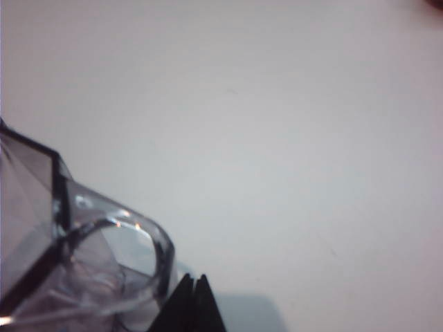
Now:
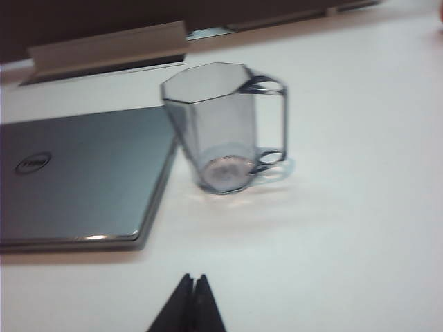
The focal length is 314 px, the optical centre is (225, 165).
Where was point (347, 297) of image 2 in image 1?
out of view
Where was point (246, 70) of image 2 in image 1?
[50, 179]
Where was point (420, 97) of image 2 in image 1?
[397, 127]
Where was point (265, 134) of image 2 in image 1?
[151, 192]
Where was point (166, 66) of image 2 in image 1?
out of view
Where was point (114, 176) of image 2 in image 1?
out of view
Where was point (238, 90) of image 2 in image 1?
out of view
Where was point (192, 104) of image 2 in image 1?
out of view
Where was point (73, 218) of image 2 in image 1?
out of view
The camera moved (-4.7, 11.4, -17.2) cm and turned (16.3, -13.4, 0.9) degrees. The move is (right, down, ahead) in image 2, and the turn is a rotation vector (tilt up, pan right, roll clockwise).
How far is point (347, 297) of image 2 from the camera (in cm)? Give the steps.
In image 1: out of view, so can't triangulate
Depth ≈ 20.6 cm
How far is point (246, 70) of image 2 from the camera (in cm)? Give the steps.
In image 1: (50, 179)
Lens distortion: small
Without the rotation = (50, 179) rotated by (-16.3, 13.4, -0.9) degrees = (131, 269)
Disparity in y = 269 − 70 = 199 px
Pixels from centre = 269 − 165 = 104 px
Depth = (focal length × move down − pixels from centre × move ahead) / disparity = (314 × 11.4 − 104 × (-17.2)) / 199 = (3579.6 − (-1788.8)) / 199 = 5368.4 / 199 = 27.0 cm
